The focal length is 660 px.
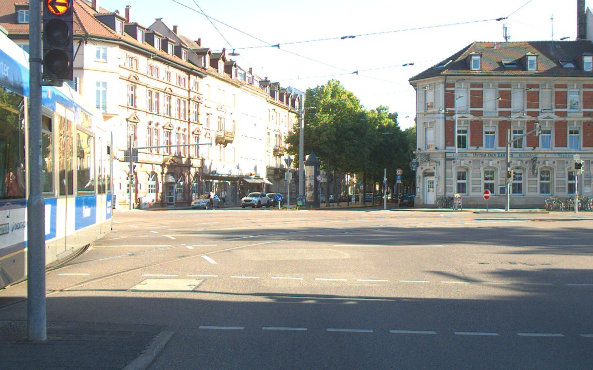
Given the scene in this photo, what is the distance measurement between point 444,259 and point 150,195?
5492 cm

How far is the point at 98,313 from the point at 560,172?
185 feet

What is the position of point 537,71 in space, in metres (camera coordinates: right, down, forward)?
(21.23, -9.54, 57.47)

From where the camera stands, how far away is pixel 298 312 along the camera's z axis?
7.78 m

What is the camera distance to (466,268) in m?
12.4

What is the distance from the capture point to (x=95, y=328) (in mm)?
6645

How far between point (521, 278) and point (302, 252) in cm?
516

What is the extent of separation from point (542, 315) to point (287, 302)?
3.18m

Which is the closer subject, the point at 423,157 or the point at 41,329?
the point at 41,329

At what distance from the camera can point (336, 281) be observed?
34.2 ft

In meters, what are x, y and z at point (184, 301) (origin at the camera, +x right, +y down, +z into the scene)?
(-1.42, 1.41, 8.31)

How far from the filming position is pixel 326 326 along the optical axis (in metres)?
7.16

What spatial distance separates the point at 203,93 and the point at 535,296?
69949mm

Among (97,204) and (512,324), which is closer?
(512,324)

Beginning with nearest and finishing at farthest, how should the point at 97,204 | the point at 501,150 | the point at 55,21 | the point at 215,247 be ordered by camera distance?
the point at 55,21
the point at 97,204
the point at 215,247
the point at 501,150

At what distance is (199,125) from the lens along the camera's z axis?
75.8 metres

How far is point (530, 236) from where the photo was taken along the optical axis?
66.2ft

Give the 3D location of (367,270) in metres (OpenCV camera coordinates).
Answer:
(1.28, 1.49, 11.89)

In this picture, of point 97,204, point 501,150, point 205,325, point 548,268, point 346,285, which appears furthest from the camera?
point 501,150

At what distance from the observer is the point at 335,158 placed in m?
73.9

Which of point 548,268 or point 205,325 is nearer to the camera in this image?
point 205,325

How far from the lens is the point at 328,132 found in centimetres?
6599

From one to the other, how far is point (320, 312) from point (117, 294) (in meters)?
2.79
